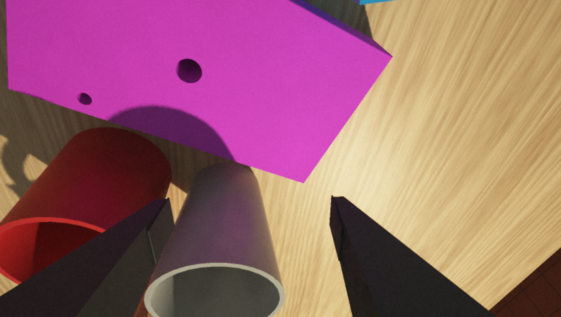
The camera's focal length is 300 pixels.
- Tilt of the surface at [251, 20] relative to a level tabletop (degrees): 0 deg
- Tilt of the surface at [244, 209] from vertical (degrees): 7 deg
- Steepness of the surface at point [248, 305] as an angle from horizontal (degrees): 83 deg
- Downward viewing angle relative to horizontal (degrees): 52 deg
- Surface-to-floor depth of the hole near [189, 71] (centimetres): 2.1 cm
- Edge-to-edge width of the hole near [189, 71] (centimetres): 1.2 cm
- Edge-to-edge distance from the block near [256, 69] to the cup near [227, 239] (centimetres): 2.0 cm
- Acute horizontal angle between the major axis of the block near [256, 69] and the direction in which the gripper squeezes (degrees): 27 deg
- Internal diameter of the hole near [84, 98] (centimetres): 0.7 cm
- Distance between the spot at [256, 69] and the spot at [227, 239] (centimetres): 8.8 cm
